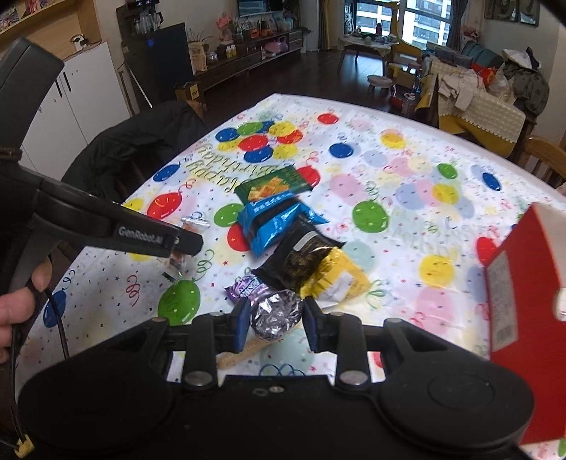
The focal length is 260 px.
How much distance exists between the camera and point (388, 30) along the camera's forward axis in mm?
2986

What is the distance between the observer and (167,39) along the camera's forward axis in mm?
1485

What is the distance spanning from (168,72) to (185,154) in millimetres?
1920

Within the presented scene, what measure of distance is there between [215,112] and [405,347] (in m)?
2.41

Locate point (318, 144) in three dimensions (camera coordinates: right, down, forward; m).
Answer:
(0.064, -0.151, 0.390)

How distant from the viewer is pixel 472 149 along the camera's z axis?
1.298 feet

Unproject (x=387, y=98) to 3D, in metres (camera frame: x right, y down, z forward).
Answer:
(1.141, -1.478, 2.283)

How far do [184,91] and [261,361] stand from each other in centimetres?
221.7

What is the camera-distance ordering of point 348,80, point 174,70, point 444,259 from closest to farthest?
point 444,259 → point 174,70 → point 348,80

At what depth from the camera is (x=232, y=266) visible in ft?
0.86

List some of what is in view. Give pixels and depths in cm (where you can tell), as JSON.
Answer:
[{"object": "dark jacket", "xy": [138, 145], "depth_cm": 46.4}, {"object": "yellow packet", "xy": [336, 279], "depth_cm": 21.1}, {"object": "purple wrapper", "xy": [244, 286], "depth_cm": 23.9}, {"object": "silver-purple foil snack", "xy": [274, 311], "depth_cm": 13.6}, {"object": "wooden stick", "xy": [245, 354]}]

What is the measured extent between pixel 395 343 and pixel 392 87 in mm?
3000

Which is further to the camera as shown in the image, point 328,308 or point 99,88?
point 99,88

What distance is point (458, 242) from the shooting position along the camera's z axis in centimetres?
26.4

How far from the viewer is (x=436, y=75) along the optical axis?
4.309ft

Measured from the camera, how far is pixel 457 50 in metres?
2.53

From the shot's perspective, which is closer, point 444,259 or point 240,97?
point 444,259

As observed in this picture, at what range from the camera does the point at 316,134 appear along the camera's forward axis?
1.353ft
